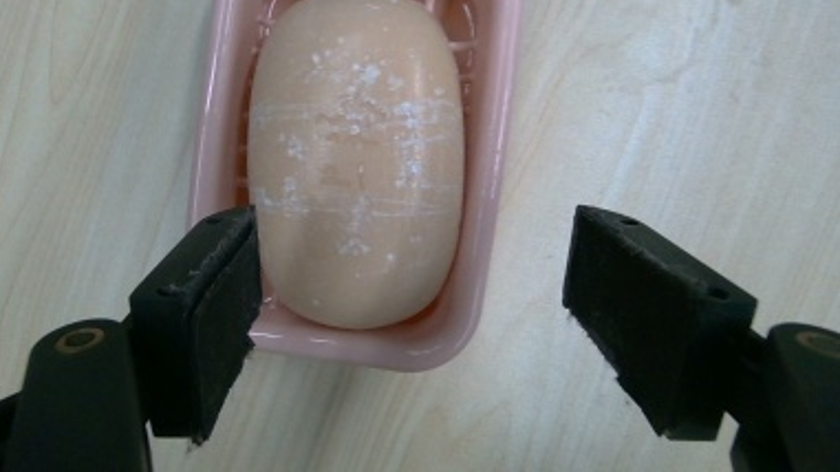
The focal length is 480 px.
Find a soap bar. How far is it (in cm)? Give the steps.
Location: (353, 157)
Edges: (248, 158), (464, 158)
Size in the image = 464 - 248 = 216 px
Actual size ≈ 5.6 cm
Distance from the camera = focal length · actual size / size in the image = 480 · 5.6 / 216 = 12.4 cm
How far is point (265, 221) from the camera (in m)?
0.125
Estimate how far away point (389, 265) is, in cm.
12.0
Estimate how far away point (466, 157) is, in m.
0.134
